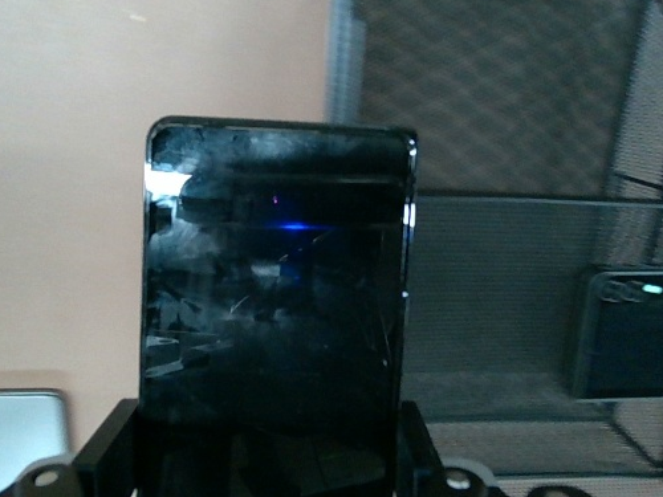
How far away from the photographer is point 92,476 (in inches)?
4.56

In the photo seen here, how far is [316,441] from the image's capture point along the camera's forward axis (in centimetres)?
14.3

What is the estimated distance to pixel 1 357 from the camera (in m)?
0.40

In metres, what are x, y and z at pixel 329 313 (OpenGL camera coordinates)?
(-0.001, -0.018, -0.141)

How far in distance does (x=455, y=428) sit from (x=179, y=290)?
0.33 m

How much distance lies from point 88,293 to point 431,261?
27.6 centimetres

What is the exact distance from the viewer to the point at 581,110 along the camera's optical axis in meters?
0.41

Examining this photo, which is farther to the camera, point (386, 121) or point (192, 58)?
point (386, 121)

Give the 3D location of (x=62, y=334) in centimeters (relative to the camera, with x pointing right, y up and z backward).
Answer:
(-21.7, -7.0, -40.3)

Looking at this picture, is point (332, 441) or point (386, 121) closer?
point (332, 441)

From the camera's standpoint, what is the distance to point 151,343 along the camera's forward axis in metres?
0.14

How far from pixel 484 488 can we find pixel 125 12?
363 mm

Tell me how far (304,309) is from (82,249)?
308 mm

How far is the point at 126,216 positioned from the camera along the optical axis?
15.12 inches

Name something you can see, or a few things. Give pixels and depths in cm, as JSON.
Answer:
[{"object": "folded black phone", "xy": [645, 334], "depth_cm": 30.7}, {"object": "slim black phone", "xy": [276, 314], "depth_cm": 14.0}]

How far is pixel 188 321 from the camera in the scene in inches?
5.43

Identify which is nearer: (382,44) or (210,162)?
(210,162)

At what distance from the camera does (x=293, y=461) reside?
14.4 centimetres
